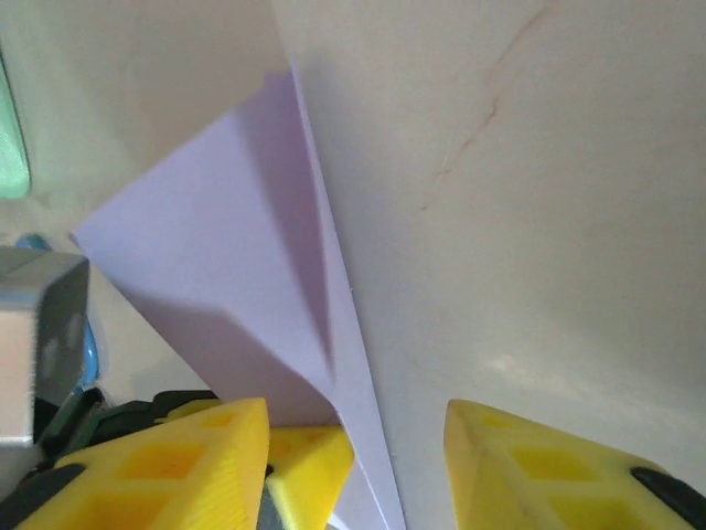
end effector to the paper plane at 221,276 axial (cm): 5.1
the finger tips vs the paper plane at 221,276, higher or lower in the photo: lower
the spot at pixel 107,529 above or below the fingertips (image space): below
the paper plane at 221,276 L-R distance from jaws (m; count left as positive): +0.043
